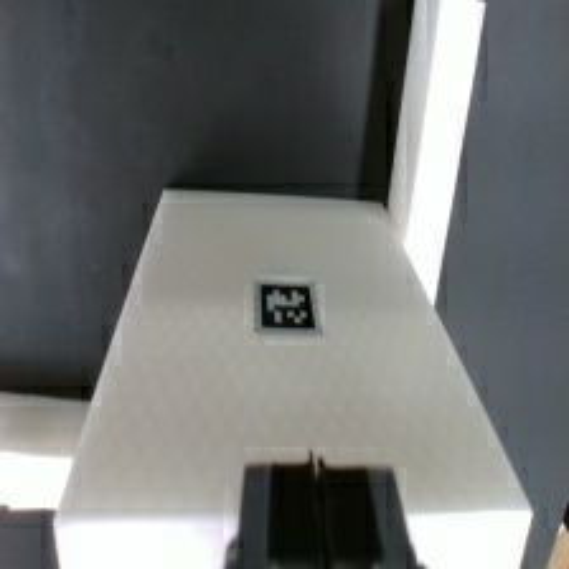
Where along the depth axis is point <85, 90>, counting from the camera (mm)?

200 mm

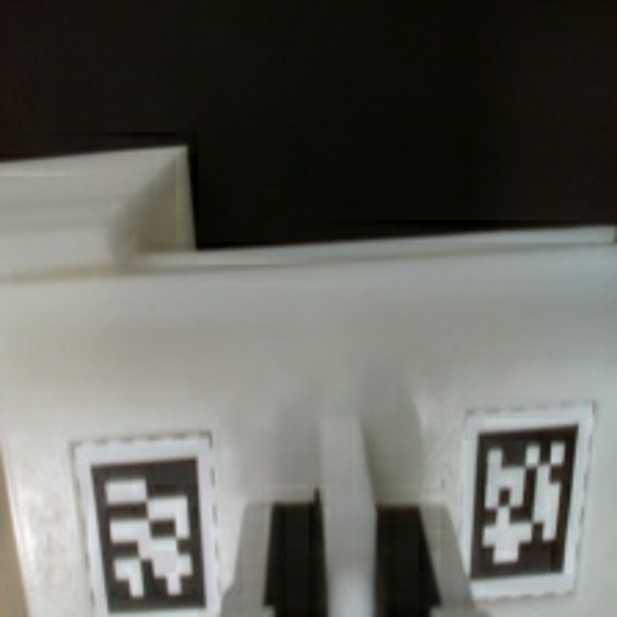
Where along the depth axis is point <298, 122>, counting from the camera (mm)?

126 mm

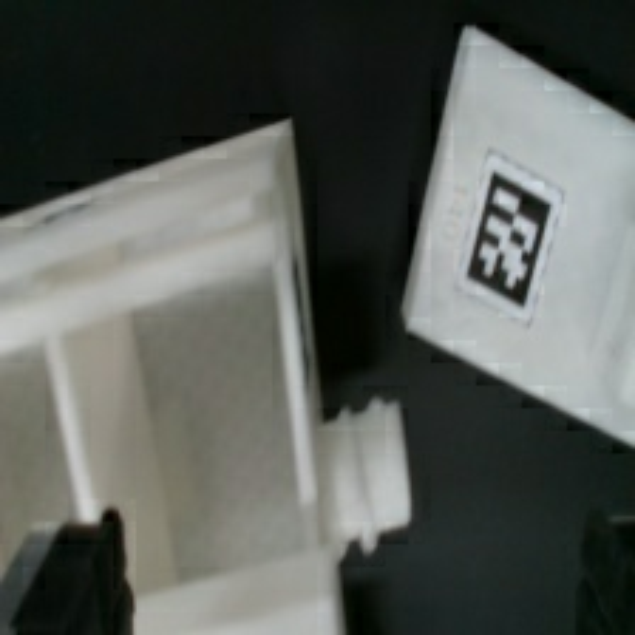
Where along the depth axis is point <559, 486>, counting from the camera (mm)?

167 mm

